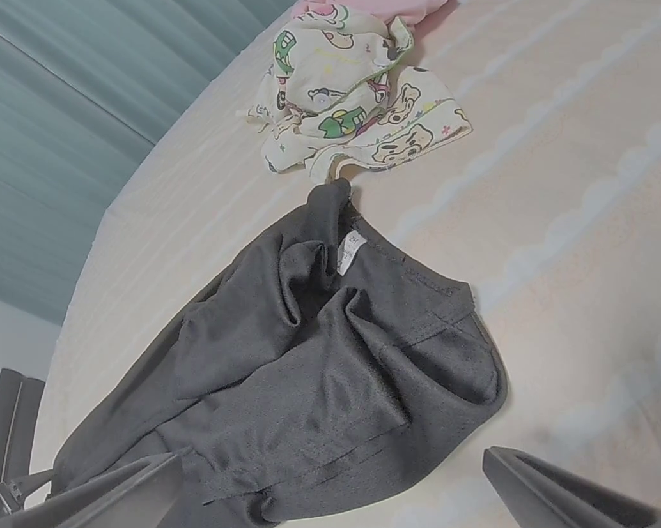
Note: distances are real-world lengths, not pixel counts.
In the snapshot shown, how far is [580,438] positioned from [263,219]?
1.025 ft

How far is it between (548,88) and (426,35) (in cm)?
19.6

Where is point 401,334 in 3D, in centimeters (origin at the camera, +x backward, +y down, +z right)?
(-16.7, 3.6, 3.7)

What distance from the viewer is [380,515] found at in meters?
0.133

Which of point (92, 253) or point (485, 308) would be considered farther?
point (92, 253)

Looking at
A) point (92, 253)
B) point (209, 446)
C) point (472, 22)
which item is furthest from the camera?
point (92, 253)

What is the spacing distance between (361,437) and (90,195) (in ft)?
6.707

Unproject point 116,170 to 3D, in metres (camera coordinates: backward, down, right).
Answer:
(-1.562, -0.522, -1.142)

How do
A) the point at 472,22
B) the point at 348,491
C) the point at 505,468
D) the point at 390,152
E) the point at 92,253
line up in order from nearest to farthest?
the point at 505,468 < the point at 348,491 < the point at 390,152 < the point at 472,22 < the point at 92,253

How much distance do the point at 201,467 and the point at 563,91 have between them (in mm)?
355

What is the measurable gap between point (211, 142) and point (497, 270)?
2.016ft

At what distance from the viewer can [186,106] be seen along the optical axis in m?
1.476

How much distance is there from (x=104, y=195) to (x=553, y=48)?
80.06 inches

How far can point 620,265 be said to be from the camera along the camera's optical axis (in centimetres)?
12.3

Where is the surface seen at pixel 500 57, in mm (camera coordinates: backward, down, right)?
(-242, -179, 144)

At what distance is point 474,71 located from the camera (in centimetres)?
25.4

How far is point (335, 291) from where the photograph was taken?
0.722 feet

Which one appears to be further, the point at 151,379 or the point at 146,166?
the point at 146,166

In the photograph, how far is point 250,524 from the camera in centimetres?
15.5

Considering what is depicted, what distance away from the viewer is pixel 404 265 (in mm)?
198

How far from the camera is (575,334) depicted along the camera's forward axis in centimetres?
12.4

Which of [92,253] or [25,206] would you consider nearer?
[92,253]

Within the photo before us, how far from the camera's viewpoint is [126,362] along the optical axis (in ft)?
1.308
